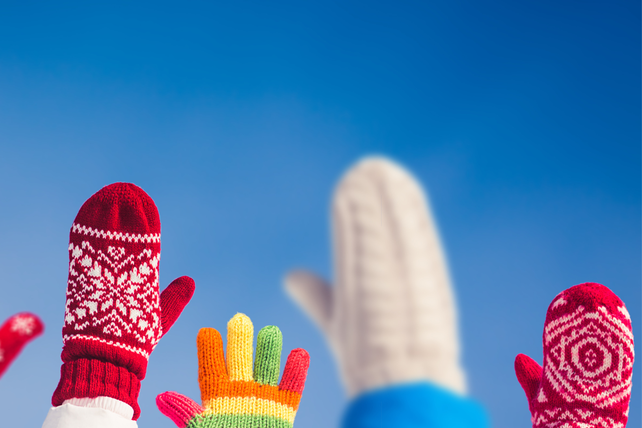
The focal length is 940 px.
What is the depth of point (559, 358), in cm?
127.5
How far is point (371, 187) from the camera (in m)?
0.629
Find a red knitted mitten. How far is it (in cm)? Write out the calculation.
Location: (115, 296)
Edge pixels: (103, 395), (126, 183)
Apparent size = √((126 − 103)² + (395 − 183)²) = 213 px
Real size ≈ 27.4 cm
Distance from the camera = focal length × real size ÷ apparent size = 940 × 27.4 ÷ 213 = 120.9 cm
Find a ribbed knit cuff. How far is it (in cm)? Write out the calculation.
Location: (97, 383)
Edge pixels: (60, 378), (140, 388)
Apparent size = √((140 − 60)² + (388 − 378)²) = 81 px
Real size ≈ 9.5 cm
Distance from the camera = focal length × real size ÷ apparent size = 940 × 9.5 ÷ 81 = 110.2 cm
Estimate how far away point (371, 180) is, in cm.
63.0
